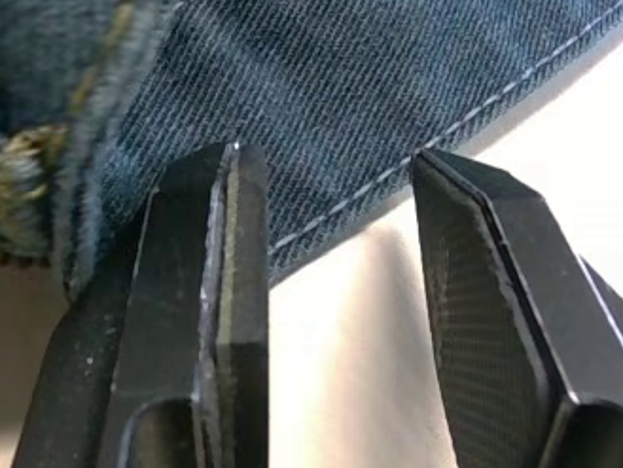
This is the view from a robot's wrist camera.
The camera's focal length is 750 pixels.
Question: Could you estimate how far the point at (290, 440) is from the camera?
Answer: Approximately 0.097 meters.

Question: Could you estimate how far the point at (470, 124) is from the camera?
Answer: Approximately 0.115 meters.

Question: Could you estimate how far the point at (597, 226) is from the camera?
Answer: Approximately 0.120 meters.

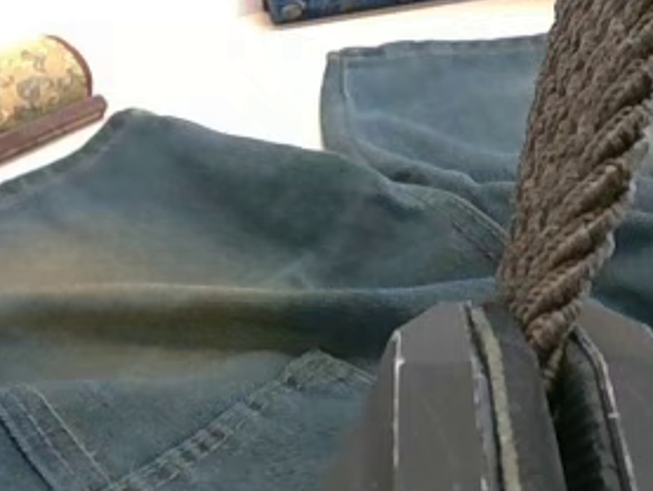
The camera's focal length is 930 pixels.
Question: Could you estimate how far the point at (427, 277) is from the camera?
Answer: Approximately 0.304 meters.

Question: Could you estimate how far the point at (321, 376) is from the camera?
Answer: Approximately 0.285 meters.

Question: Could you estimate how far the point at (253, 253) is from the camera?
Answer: Approximately 0.346 meters.

